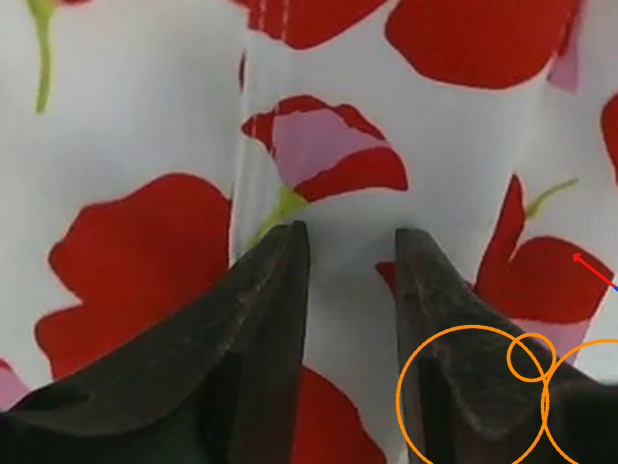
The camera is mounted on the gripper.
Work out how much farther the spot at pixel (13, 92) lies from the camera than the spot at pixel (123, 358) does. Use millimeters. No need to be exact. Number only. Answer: 50
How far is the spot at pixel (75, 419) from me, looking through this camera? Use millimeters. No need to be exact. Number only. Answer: 68
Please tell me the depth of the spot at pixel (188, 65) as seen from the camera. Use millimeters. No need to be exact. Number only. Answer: 134
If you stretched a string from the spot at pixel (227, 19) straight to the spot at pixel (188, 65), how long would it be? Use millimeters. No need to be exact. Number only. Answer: 11
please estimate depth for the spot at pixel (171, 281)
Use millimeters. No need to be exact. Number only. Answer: 156
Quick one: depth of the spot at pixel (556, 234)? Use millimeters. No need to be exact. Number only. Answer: 143
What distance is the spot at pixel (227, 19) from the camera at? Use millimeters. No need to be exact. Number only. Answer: 129
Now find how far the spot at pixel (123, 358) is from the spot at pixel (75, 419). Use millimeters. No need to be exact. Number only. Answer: 22
